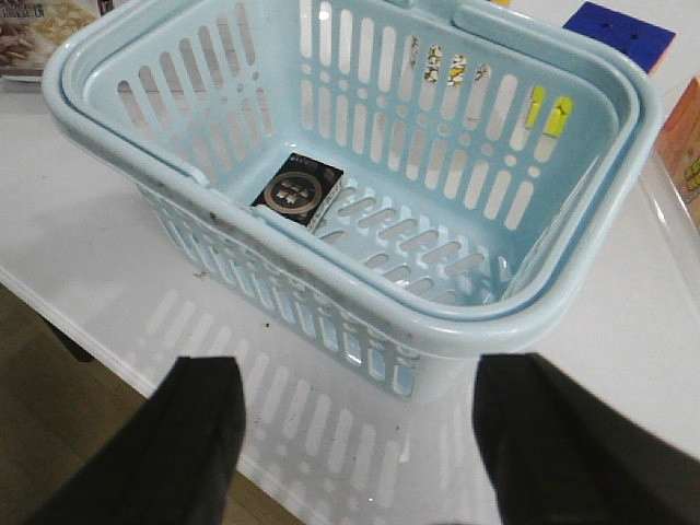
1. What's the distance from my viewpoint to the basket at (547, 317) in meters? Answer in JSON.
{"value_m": 0.223}
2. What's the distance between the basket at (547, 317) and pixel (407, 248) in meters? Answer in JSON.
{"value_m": 0.237}
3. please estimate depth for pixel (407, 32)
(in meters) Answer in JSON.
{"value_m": 0.380}
